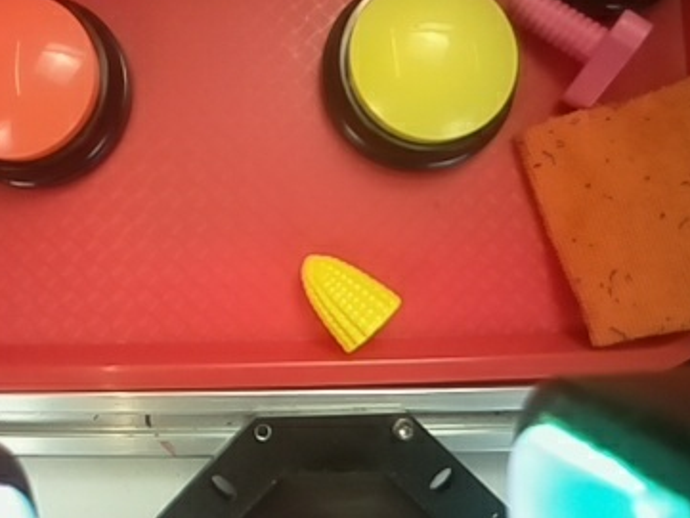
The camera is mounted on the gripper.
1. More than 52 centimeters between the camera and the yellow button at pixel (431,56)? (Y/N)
N.
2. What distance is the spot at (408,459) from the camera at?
26.5 centimeters.
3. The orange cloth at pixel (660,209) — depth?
27.9 centimeters.
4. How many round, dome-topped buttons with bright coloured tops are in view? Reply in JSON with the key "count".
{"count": 2}
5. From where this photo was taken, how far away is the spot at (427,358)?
27.6 centimeters.
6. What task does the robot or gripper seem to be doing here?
Probably picking up small objects from a tray
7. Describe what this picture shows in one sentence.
A robot gripper's camera looks down at a red tray holding a yellow toy corn piece, two coloured push buttons, an orange cloth-like square and a pink plastic bolt.
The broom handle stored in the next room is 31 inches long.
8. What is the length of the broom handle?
31 inches
